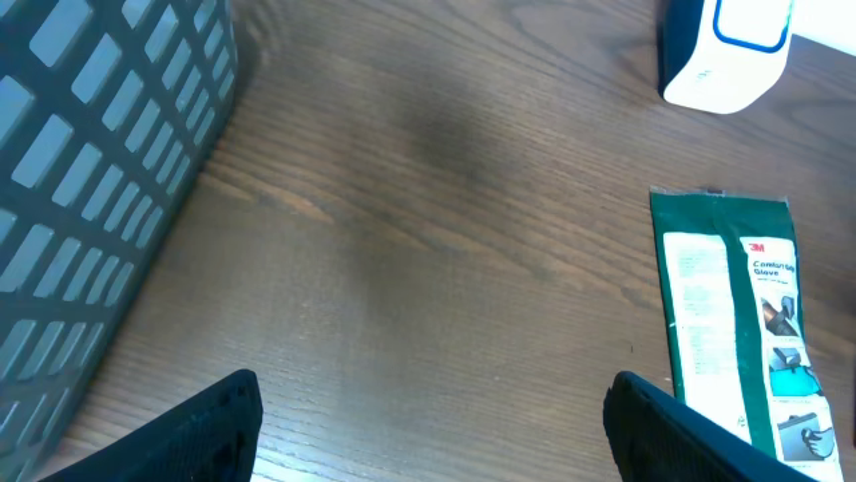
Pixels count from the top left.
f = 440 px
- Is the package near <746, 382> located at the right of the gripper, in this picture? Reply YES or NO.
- YES
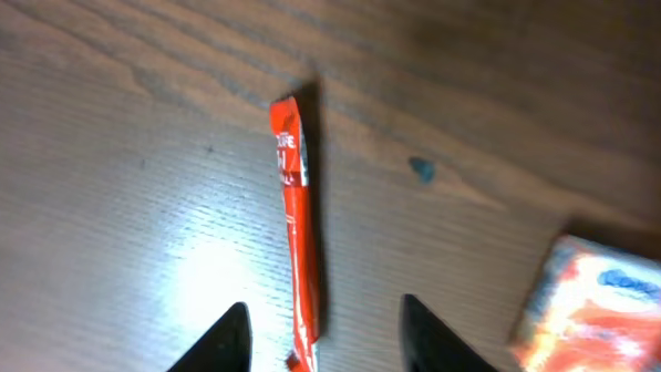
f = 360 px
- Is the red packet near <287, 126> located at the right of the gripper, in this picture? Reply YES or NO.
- NO
